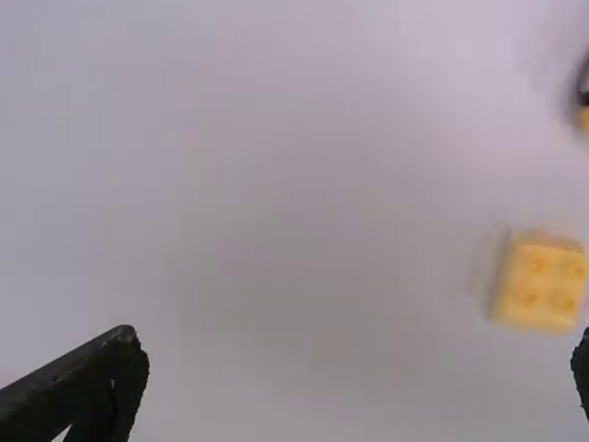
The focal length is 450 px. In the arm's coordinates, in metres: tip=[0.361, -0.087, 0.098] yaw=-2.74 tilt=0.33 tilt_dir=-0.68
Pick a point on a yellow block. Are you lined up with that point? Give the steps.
Yellow block: at (540, 282)
Where the gripper would land: (398, 215)
Error right in the picture ≈ 0.065 m
Error up in the picture ≈ -0.026 m
Picture right, in the arm's axes = (cos(yaw), sin(yaw)) = (cos(-2.74), sin(-2.74)) = (-0.920, -0.391)
Picture up, in the arm's axes = (-sin(yaw), cos(yaw)) = (0.391, -0.920)
Move = error right * picture right + error up * picture up = 0.065 * (-0.920, -0.391) + (-0.026) * (0.391, -0.920) = (-0.070, -0.001) m
Target = tip + move = (0.361, -0.087) + (-0.070, -0.001) = (0.291, -0.088) m
Distance to move = sqrt((-0.070)^2 + (-0.001)^2) = 0.070 m
Lined up (within 0.02 m)? 0.070 >= 0.02, so no
